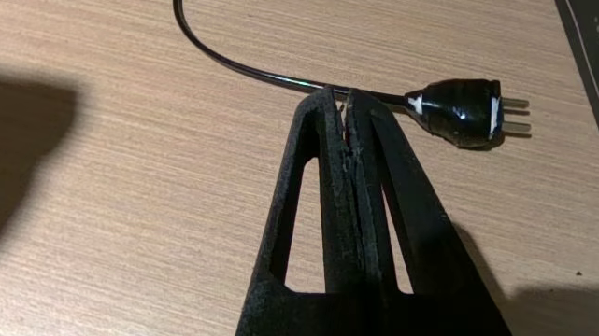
Say the depth of the surface at (366, 55). About 31.5 cm.
How far into the scene is the surface at (530, 160), counting from the camera? About 29.4 cm.
Is the surface at (56, 103) less than 40 cm away from where the picture was taken? Yes.
Estimate how far from the lens the surface at (306, 321) is. About 8.0 cm.
Camera-to-surface at (5, 304) range? About 25.8 cm.
please estimate depth for the surface at (196, 100) About 30.1 cm.
depth of the surface at (262, 82) About 30.6 cm.
Tell me how far it is between the surface at (306, 321) and the surface at (262, 82). About 23.6 cm.
